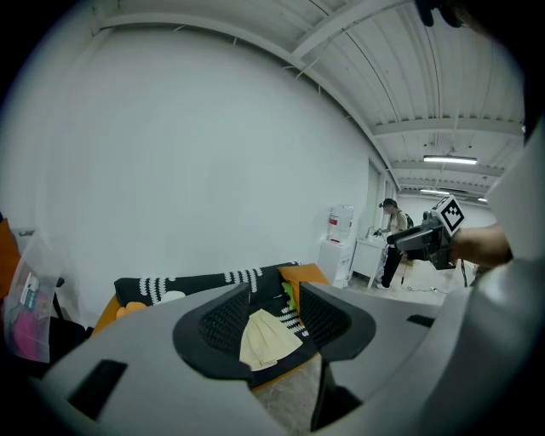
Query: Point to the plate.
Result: no plate visible
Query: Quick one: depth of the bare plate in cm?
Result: not in the image
